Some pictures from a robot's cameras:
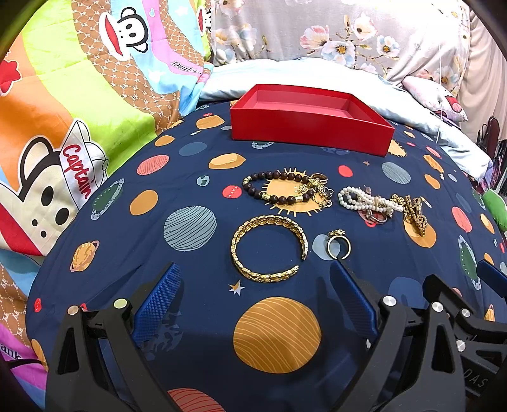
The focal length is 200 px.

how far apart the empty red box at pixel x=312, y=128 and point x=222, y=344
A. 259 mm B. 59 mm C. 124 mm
A
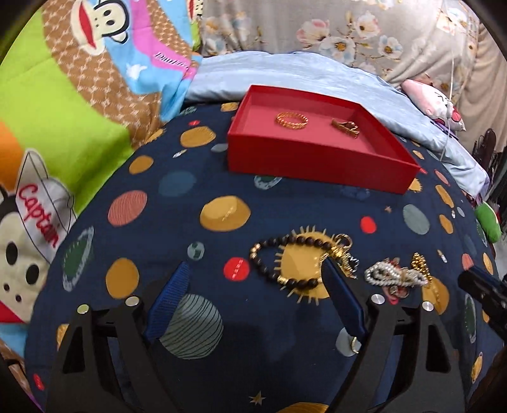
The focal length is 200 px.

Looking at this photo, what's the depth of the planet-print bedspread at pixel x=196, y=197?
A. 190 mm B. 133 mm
A
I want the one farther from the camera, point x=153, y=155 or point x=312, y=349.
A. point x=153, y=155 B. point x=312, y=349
A
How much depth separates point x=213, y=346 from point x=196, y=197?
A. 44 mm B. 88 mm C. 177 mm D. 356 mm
B
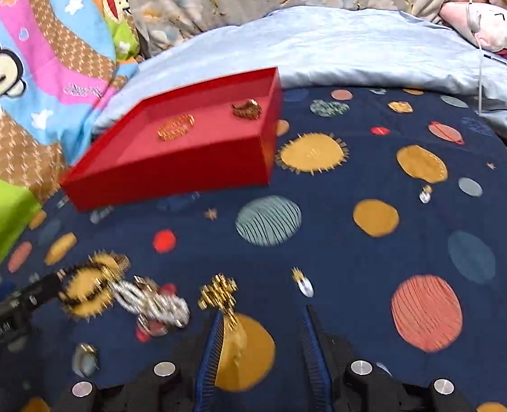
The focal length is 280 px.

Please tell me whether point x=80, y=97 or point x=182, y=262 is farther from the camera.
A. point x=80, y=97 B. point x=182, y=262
A
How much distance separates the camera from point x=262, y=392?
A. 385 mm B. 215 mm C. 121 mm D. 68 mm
C
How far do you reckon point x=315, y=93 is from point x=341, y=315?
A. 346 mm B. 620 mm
A
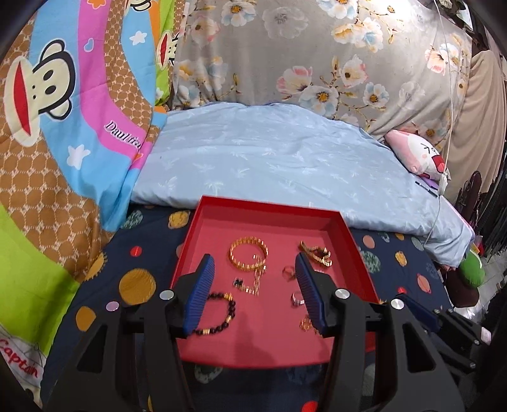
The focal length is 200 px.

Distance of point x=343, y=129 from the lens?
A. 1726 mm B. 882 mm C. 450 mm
B
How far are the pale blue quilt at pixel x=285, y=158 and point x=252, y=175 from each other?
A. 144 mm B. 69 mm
A
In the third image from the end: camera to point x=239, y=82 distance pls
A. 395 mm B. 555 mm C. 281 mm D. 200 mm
A
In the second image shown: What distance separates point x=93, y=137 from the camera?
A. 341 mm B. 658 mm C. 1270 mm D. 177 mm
D
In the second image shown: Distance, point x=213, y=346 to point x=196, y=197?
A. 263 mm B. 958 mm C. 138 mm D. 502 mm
C
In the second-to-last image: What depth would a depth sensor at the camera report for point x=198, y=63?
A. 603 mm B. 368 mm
A
